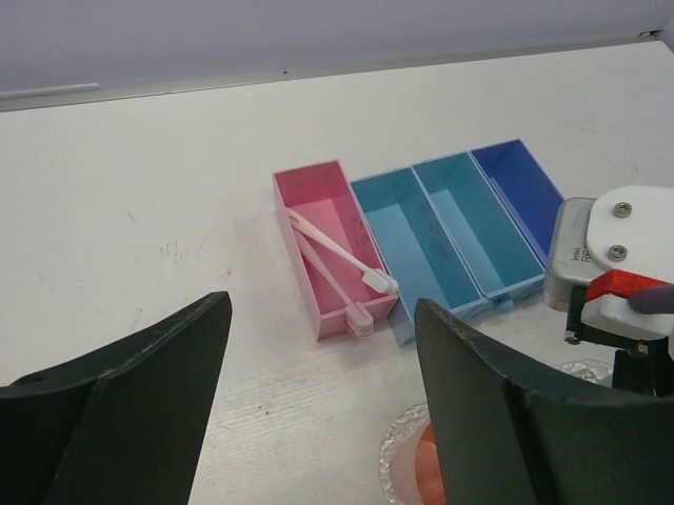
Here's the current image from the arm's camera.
> How much left-right adjustment before the fingers are lined up with the toothbrush seen at 375,278?
Options: left by 3.9 centimeters | right by 3.9 centimeters
right by 3.9 centimeters
> Give me the range from the camera to the toothbrush seen at 375,278.
Options: 16.8 centimeters | 7.6 centimeters | 36.9 centimeters
36.9 centimeters
> whats the distance gripper tips -> the pink bin seen at 317,192
Options: 18.4 centimeters | 34.2 centimeters
34.2 centimeters
